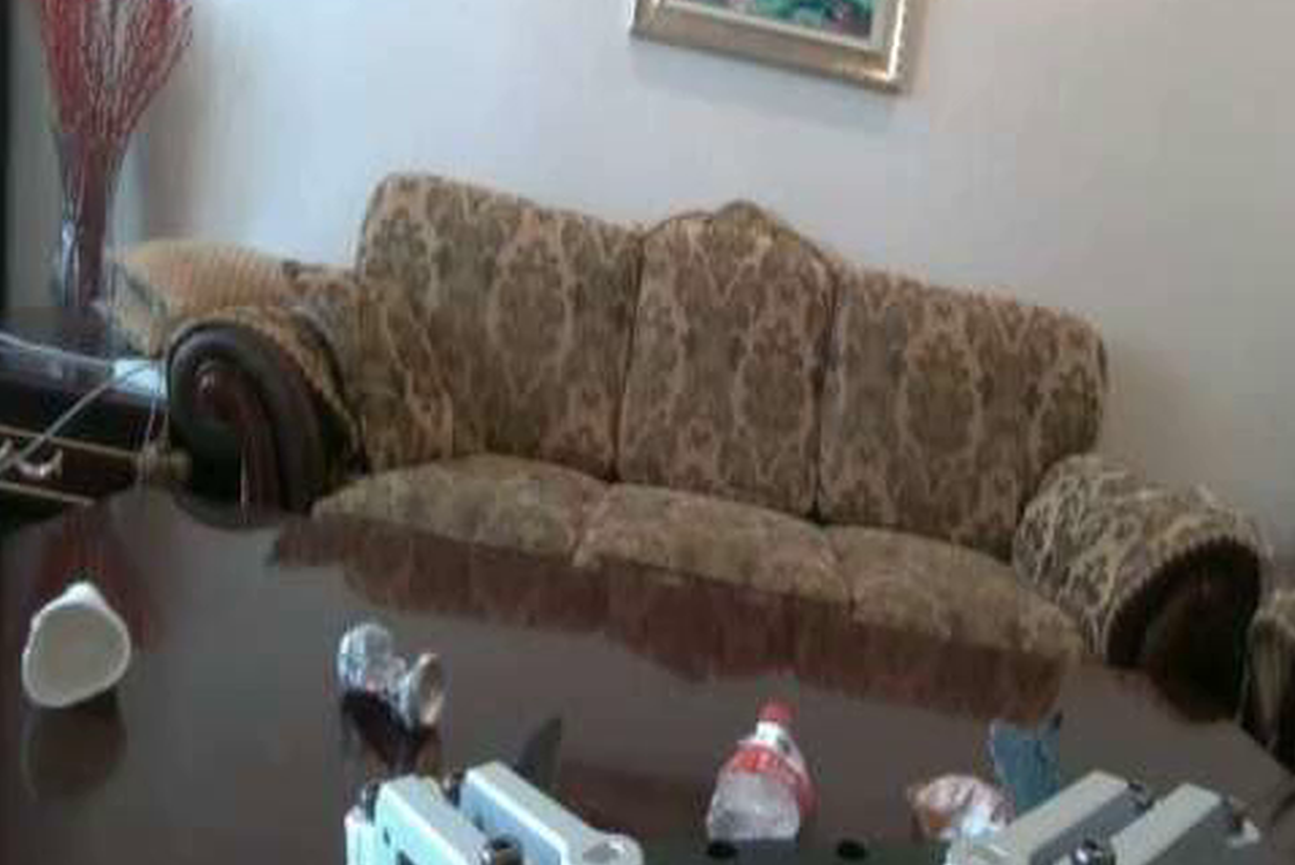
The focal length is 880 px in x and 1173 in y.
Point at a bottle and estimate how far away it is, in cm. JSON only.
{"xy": [762, 795], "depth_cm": 76.9}
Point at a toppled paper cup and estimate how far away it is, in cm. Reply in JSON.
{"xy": [77, 641], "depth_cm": 78.3}
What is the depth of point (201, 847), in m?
0.657
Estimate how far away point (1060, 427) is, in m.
2.385
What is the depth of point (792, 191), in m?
2.661
